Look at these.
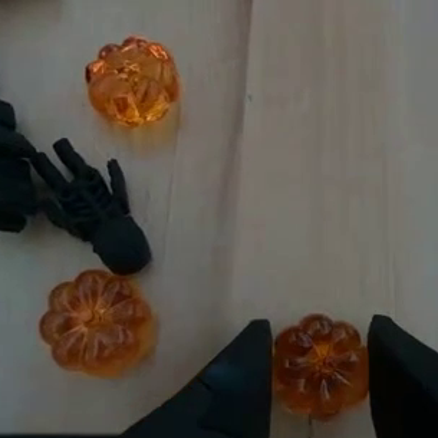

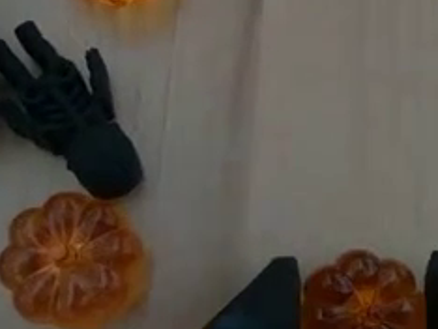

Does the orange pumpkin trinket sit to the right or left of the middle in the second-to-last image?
left

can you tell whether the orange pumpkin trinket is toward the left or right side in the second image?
left

